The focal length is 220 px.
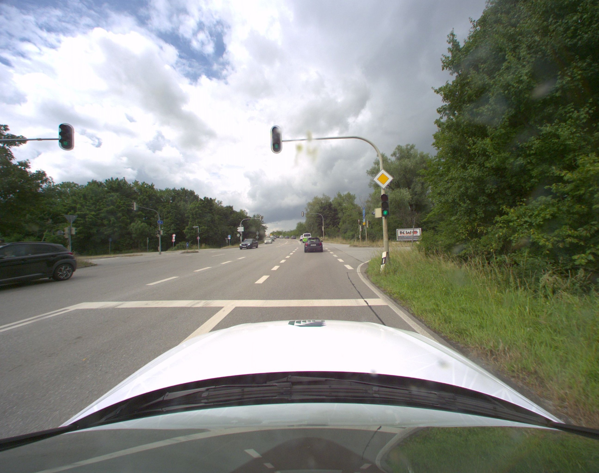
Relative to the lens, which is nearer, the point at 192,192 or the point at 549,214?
the point at 549,214

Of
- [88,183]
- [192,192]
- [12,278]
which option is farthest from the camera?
[192,192]

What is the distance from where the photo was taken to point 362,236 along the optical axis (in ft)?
124

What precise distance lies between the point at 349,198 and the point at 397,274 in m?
65.4

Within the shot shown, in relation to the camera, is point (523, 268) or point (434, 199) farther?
point (434, 199)

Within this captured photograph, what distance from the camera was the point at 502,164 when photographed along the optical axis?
7124 mm

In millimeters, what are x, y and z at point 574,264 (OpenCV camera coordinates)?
(7196, 761, 5965)

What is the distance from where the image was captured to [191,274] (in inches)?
384

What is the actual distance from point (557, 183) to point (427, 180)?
331 inches

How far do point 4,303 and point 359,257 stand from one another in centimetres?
1501

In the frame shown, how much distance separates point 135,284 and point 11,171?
1388 cm

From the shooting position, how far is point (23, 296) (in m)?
6.41

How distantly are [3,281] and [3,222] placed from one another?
33.0 ft

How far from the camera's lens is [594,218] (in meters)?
5.49

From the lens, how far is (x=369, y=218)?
139 ft

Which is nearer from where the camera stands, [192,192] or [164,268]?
[164,268]

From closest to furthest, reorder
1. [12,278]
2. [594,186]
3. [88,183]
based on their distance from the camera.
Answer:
[594,186], [12,278], [88,183]

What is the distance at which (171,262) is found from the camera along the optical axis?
50.5 feet

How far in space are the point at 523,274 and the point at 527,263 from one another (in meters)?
0.38

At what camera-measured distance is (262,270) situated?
409 inches

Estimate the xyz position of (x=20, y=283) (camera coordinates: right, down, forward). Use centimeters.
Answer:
(-947, 160, 749)

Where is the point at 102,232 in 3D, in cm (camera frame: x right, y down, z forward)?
(-3567, -45, 3962)

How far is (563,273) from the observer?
19.0 ft
